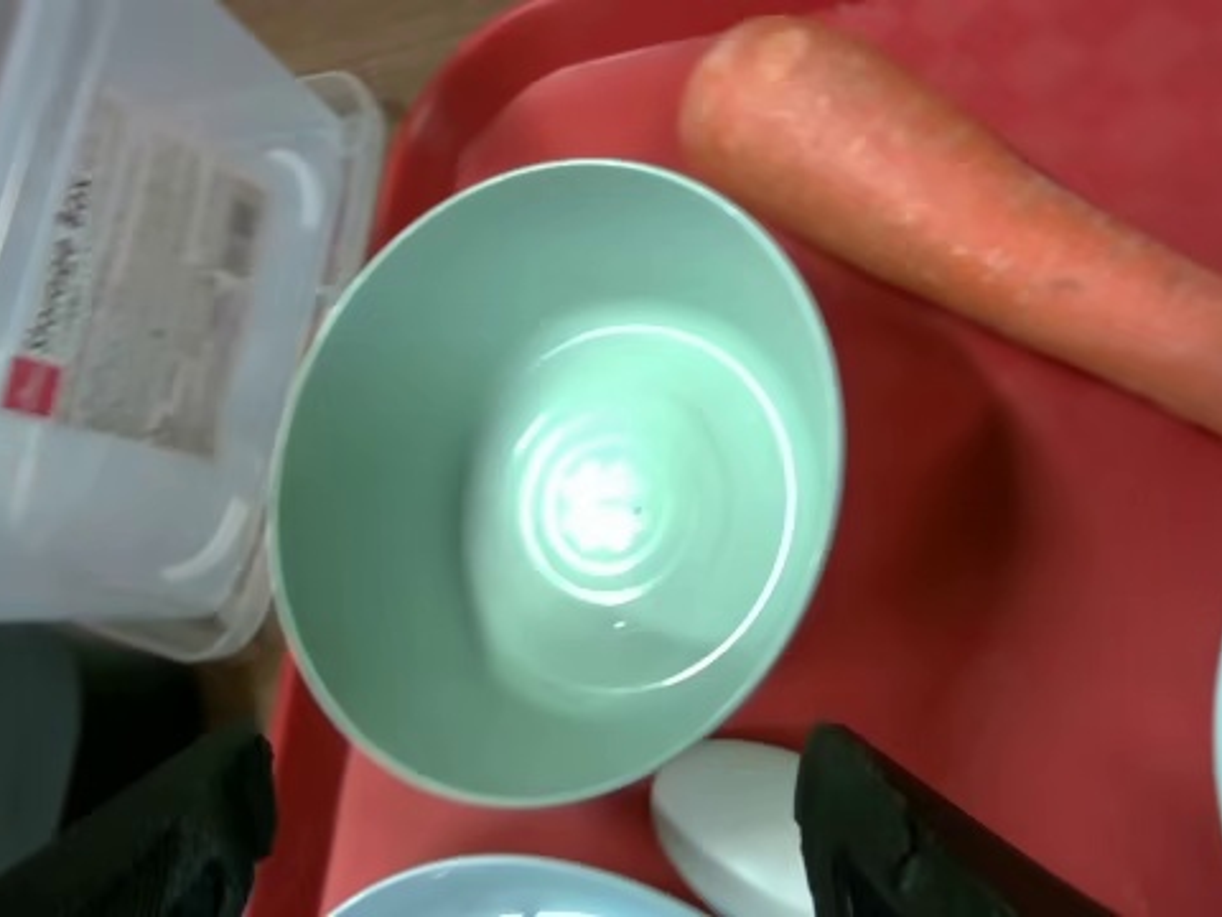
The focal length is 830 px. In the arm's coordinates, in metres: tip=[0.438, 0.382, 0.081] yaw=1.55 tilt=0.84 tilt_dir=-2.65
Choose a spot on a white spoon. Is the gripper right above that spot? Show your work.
White spoon: at (744, 813)
Going straight down, the gripper lands at: (668, 741)
Error right in the image ≈ 0.003 m
Error up in the image ≈ -0.014 m
Image right, in the arm's axes = (cos(yaw), sin(yaw)) = (cos(1.55), sin(1.55)) = (0.021, 1.000)
Image up, in the arm's axes = (-sin(yaw), cos(yaw)) = (-1.000, 0.021)
Move = error right × image right + error up × image up = 0.003 × (0.021, 1.000) + (-0.014) × (-1.000, 0.021) = (0.014, 0.003) m
Goal = tip + move = (0.438, 0.382) + (0.014, 0.003) = (0.452, 0.385) m
Distance to move = √(0.014² + 0.003²) = 0.014 m
Lined up (within 0.02 m)? 0.014 < 0.02, so yes
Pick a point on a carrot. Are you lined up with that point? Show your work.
Carrot: at (999, 233)
Going straight down, the gripper lands at: (668, 741)
Error right in the image ≈ 0.057 m
Error up in the image ≈ 0.082 m
Image right, in the arm's axes = (cos(yaw), sin(yaw)) = (cos(1.55), sin(1.55)) = (0.021, 1.000)
Image up, in the arm's axes = (-sin(yaw), cos(yaw)) = (-1.000, 0.021)
Move = error right × image right + error up × image up = 0.057 × (0.021, 1.000) + 0.082 × (-1.000, 0.021) = (-0.081, 0.059) m
Goal = tip + move = (0.438, 0.382) + (-0.081, 0.059) = (0.357, 0.441) m
Distance to move = √((-0.081)² + 0.059²) = 0.100 m
Lined up (within 0.02 m)? 0.100 ≥ 0.02, so no
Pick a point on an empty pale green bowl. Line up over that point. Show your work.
Empty pale green bowl: at (566, 485)
Going straight down, the gripper lands at: (668, 741)
Error right in the image ≈ -0.036 m
Error up in the image ≈ 0.054 m
Image right, in the arm's axes = (cos(yaw), sin(yaw)) = (cos(1.55), sin(1.55)) = (0.021, 1.000)
Image up, in the arm's axes = (-sin(yaw), cos(yaw)) = (-1.000, 0.021)
Move = error right × image right + error up × image up = -0.036 × (0.021, 1.000) + 0.054 × (-1.000, 0.021) = (-0.055, -0.035) m
Goal = tip + move = (0.438, 0.382) + (-0.055, -0.035) = (0.383, 0.347) m
Distance to move = √((-0.055)² + (-0.035)²) = 0.065 m
Already lined up (within 0.02 m)? 0.065 ≥ 0.02, so no
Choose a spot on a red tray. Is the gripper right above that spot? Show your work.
Red tray: at (948, 587)
Going straight down, the gripper lands at: (668, 741)
Error right in the image ≈ 0.041 m
Error up in the image ≈ 0.027 m
Image right, in the arm's axes = (cos(yaw), sin(yaw)) = (cos(1.55), sin(1.55)) = (0.021, 1.000)
Image up, in the arm's axes = (-sin(yaw), cos(yaw)) = (-1.000, 0.021)
Move = error right × image right + error up × image up = 0.041 × (0.021, 1.000) + 0.027 × (-1.000, 0.021) = (-0.026, 0.042) m
Goal = tip + move = (0.438, 0.382) + (-0.026, 0.042) = (0.412, 0.424) m
Distance to move = √((-0.026)² + 0.042²) = 0.049 m
Lined up (within 0.02 m)? 0.049 ≥ 0.02, so no
